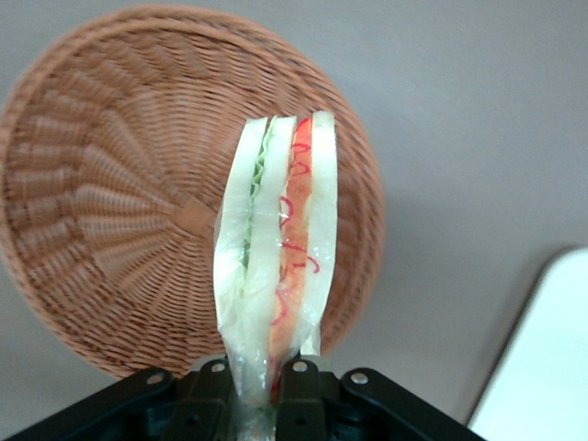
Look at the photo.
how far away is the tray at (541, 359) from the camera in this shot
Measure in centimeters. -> 32.8 centimeters
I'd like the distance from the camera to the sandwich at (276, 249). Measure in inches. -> 5.3 inches
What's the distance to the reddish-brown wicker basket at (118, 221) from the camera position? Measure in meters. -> 0.306 meters
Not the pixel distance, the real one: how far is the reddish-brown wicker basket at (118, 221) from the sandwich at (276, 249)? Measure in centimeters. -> 22.5 centimeters
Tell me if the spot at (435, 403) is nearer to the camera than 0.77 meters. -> yes
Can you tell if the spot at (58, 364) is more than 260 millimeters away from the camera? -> yes
